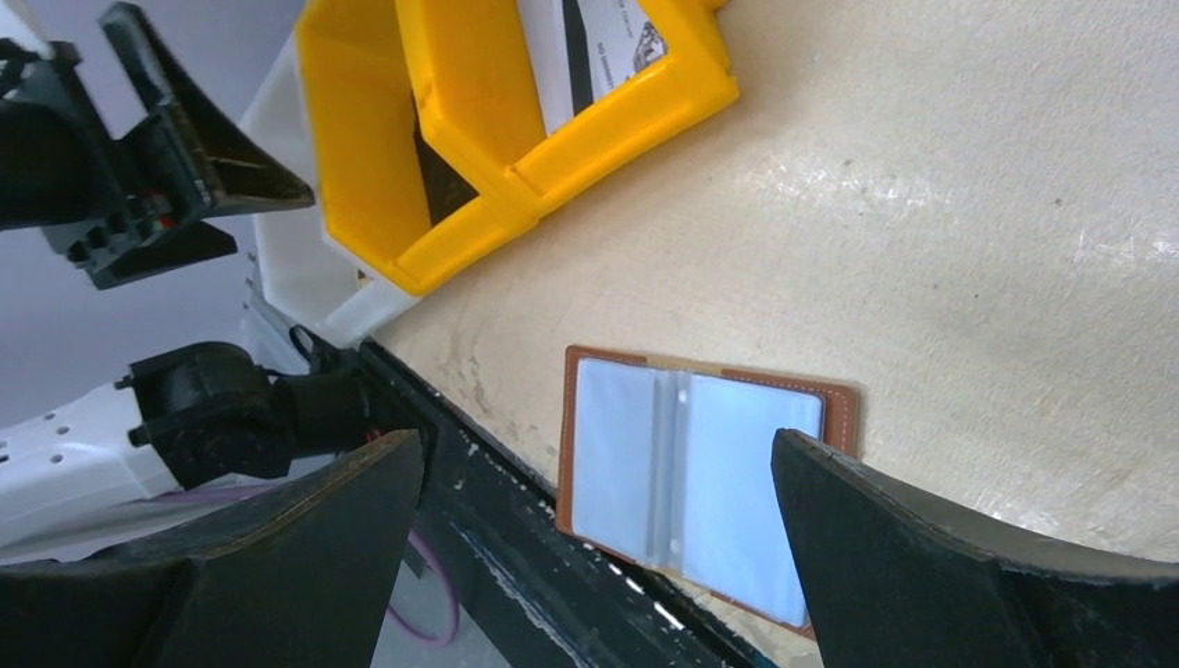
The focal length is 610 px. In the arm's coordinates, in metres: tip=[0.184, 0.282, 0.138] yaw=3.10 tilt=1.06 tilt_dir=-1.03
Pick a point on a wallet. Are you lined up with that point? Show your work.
Wallet: at (673, 423)
Where the gripper would land if lowered straight down: (811, 411)
Error right in the image ≈ -0.066 m
Error up in the image ≈ -0.011 m
Image right, in the arm's axes = (cos(yaw), sin(yaw)) = (cos(3.10), sin(3.10)) = (-0.999, 0.042)
Image up, in the arm's axes = (-sin(yaw), cos(yaw)) = (-0.042, -0.999)
Move = error right × image right + error up × image up = -0.066 × (-0.999, 0.042) + (-0.011) × (-0.042, -0.999) = (0.066, 0.008) m
Goal = tip + move = (0.184, 0.282) + (0.066, 0.008) = (0.250, 0.290) m
Length of the move = √(0.066² + 0.008²) = 0.066 m
Lined up (within 0.02 m)? 0.066 ≥ 0.02, so no
